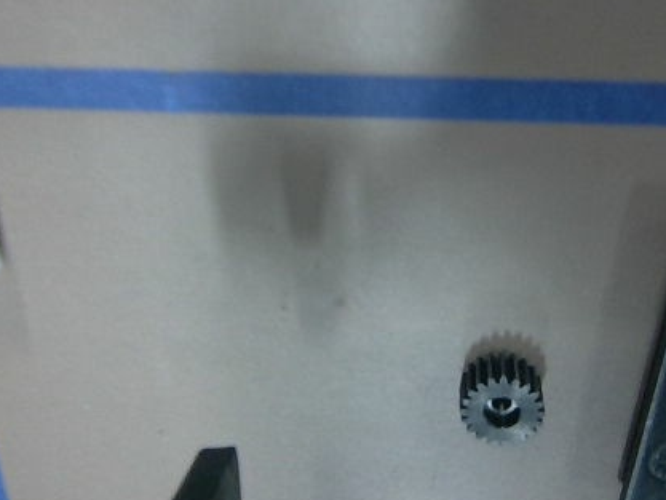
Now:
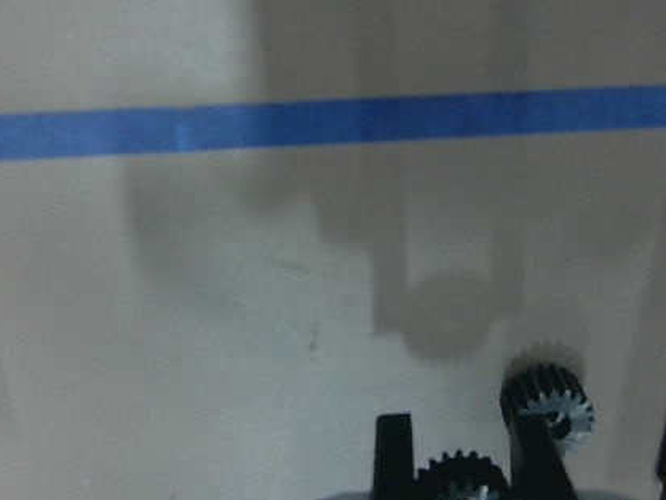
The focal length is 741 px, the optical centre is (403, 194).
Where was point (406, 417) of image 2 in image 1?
on the gripper
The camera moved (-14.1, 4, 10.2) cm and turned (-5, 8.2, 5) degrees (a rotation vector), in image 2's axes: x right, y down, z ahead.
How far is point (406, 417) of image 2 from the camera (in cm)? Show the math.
Match in image 1: it moves with the camera, so can't triangulate
Depth ~ 15.4 cm
